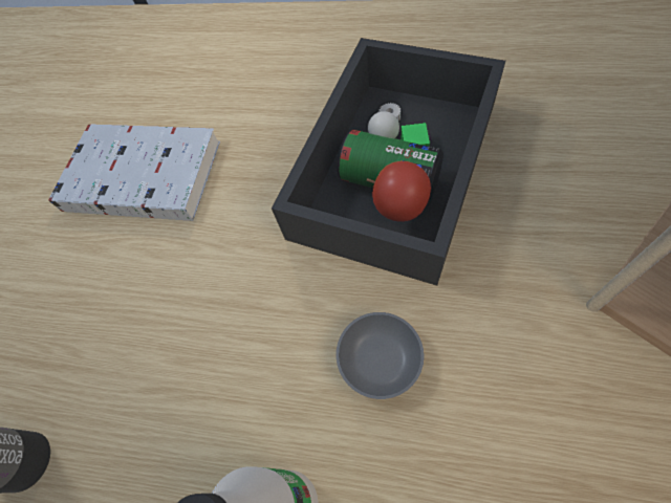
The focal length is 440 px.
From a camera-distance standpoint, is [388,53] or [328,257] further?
[388,53]

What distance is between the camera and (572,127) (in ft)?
1.955

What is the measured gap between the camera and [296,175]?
0.517m

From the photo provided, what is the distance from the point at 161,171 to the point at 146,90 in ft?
0.704

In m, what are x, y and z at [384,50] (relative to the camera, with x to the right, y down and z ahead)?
(0.067, -0.278, 0.605)

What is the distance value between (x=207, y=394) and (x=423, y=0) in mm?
716

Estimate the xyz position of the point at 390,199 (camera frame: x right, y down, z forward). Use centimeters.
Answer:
(5.9, -5.6, 46.8)

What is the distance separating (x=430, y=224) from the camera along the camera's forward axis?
0.548 m

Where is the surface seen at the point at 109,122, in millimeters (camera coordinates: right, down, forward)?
(-365, -209, 705)

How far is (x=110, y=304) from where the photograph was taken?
0.551 metres

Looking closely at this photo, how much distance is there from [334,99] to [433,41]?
0.254 m

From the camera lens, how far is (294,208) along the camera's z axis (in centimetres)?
49.6

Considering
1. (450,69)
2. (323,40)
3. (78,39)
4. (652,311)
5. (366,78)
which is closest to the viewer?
(652,311)

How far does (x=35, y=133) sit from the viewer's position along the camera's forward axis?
71.3 centimetres

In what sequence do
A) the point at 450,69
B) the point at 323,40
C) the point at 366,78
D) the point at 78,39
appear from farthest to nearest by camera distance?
the point at 78,39 > the point at 323,40 > the point at 366,78 > the point at 450,69

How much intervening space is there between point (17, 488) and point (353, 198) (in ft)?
1.599

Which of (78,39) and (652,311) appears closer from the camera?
(652,311)

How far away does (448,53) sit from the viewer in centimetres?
58.2

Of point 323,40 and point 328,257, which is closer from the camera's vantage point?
point 328,257

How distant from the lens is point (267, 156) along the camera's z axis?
0.634 metres

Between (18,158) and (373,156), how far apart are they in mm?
572

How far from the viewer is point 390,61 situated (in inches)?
24.26

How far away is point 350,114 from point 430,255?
0.276 meters
